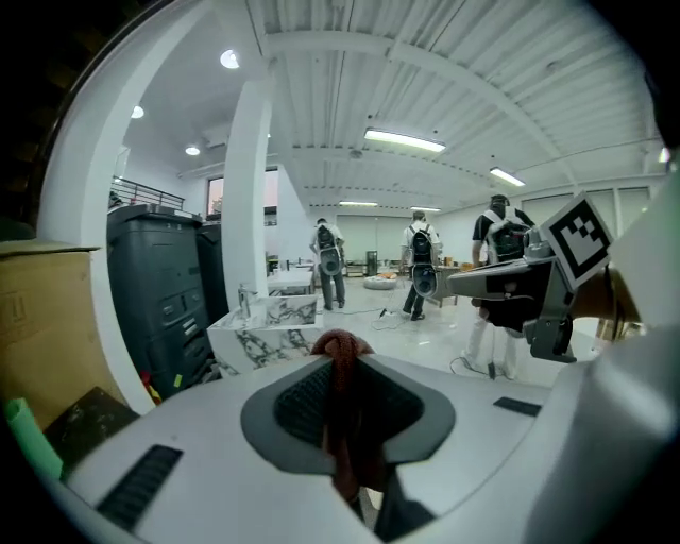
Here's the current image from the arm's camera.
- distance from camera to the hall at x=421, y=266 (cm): 215
